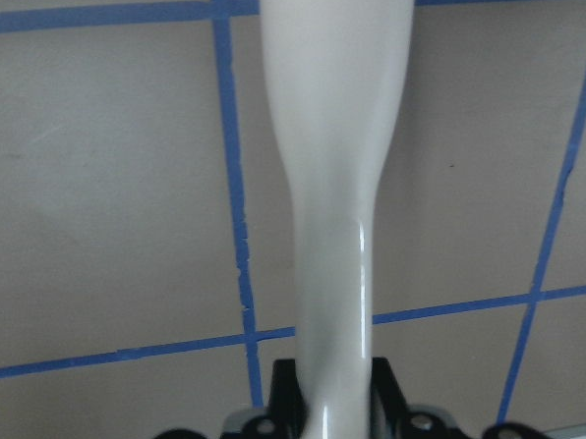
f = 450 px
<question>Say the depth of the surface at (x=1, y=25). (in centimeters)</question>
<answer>24.3</answer>
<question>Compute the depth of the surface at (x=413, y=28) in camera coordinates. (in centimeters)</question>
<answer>27.6</answer>
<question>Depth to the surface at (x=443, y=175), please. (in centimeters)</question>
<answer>32.4</answer>
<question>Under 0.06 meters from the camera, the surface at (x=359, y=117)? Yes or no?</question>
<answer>no</answer>
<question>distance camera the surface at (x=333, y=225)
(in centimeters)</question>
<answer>13.7</answer>
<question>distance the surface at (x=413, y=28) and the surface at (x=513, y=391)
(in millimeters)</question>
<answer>363</answer>
